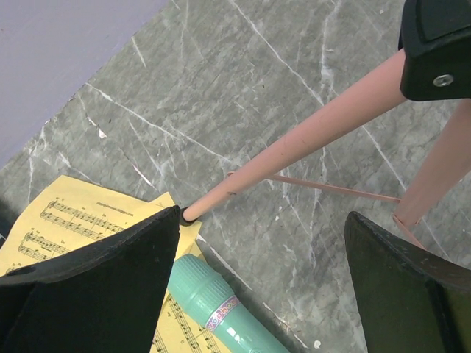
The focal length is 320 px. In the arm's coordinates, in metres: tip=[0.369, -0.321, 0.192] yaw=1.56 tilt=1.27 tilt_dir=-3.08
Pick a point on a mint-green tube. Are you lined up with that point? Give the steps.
Mint-green tube: pixel (200, 290)
Going straight down, the gripper lands at: (306, 260)
Gap right in the picture ≈ -0.091 m
Gap up in the picture ≈ -0.030 m
Picture right, in the arm's axes = (cos(yaw), sin(yaw)) = (cos(1.56), sin(1.56)) = (0.011, 1.000)
Picture up, in the arm's axes = (-sin(yaw), cos(yaw)) = (-1.000, 0.011)
Move = gap right · picture right + gap up · picture up = -0.091 · (0.011, 1.000) + (-0.030) · (-1.000, 0.011) = (0.029, -0.091) m
New position = tip + move = (0.369, -0.321) + (0.029, -0.091) = (0.398, -0.412) m
Length of the move = √(0.029² + (-0.091)²) = 0.096 m
Lined up (within 0.02 m)? 0.096 ≥ 0.02, so no
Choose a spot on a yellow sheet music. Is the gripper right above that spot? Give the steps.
Yellow sheet music: pixel (79, 212)
Going straight down, the gripper lands at: (306, 260)
Gap right in the picture ≈ -0.256 m
Gap up in the picture ≈ 0.052 m
Picture right, in the arm's axes = (cos(yaw), sin(yaw)) = (cos(1.56), sin(1.56)) = (0.011, 1.000)
Picture up, in the arm's axes = (-sin(yaw), cos(yaw)) = (-1.000, 0.011)
Move = gap right · picture right + gap up · picture up = -0.256 · (0.011, 1.000) + 0.052 · (-1.000, 0.011) = (-0.055, -0.255) m
New position = tip + move = (0.369, -0.321) + (-0.055, -0.255) = (0.314, -0.576) m
Length of the move = √((-0.055)² + (-0.255)²) = 0.261 m
Lined up (within 0.02 m)? 0.261 ≥ 0.02, so no
